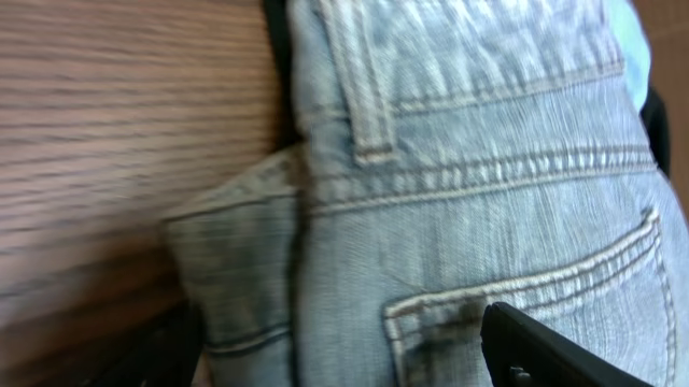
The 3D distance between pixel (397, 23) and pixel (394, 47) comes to 0.009 m.
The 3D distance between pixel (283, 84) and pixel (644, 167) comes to 0.145 m.
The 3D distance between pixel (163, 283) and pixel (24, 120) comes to 0.058 m.
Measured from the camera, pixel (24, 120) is 0.094 m away.
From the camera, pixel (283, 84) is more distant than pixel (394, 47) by 0.036 m.
